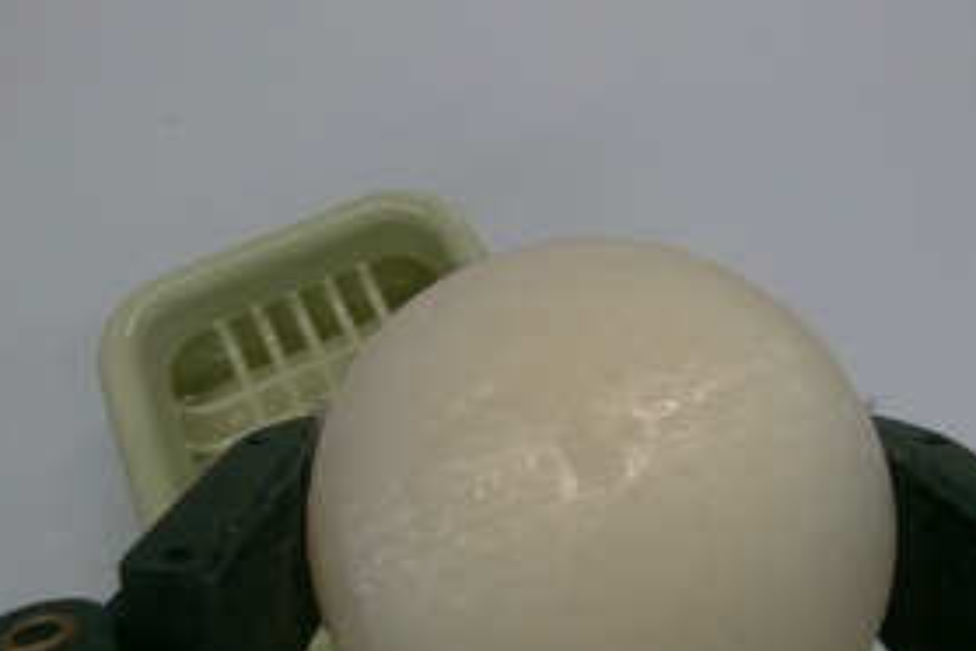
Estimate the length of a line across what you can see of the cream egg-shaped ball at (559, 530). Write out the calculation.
Actual span ~ 6.1 cm
Edge pixels: (309, 530), (893, 530)
Span in pixels = 893 - 309 = 584 px
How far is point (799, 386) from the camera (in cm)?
7.7
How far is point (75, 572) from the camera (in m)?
0.171
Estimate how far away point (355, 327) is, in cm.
17.9
